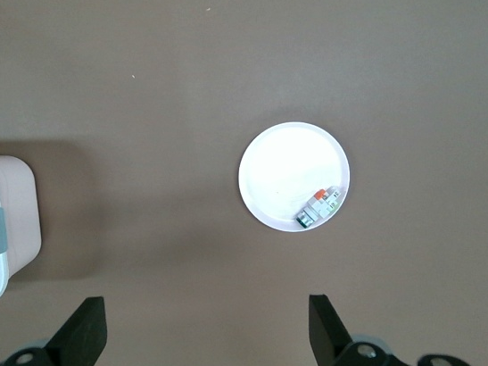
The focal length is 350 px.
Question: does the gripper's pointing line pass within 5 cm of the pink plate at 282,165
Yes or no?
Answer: No.

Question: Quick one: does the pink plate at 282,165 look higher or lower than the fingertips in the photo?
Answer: Higher.

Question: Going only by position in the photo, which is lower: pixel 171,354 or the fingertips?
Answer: Pixel 171,354.

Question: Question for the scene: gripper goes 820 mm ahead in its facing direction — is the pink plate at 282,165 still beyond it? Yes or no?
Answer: No.

